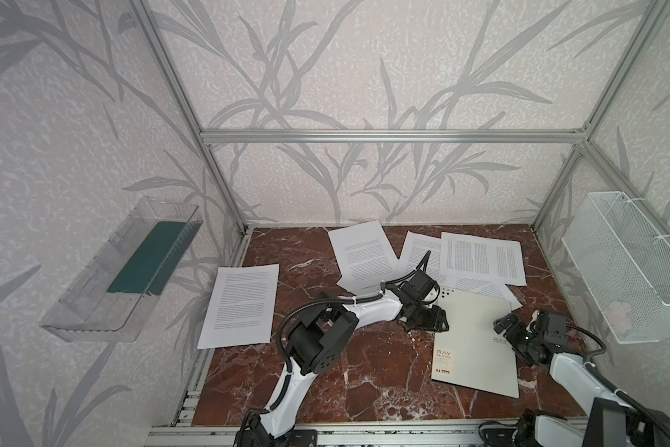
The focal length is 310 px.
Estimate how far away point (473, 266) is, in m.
1.12
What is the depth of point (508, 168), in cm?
109.3
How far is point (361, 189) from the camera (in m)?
1.16
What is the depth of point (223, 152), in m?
1.02
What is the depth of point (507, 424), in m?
0.73
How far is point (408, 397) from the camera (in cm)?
83.4
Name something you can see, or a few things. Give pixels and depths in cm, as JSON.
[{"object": "right back printed sheet", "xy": [500, 260], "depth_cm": 113.8}, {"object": "white wire mesh basket", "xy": [637, 292], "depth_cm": 79.2}, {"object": "centre back printed sheet", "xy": [366, 259], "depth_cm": 113.6}, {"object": "aluminium cage frame", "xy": [206, 354], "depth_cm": 92.9}]
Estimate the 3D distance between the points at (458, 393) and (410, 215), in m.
0.68
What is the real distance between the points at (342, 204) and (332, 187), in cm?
8.8
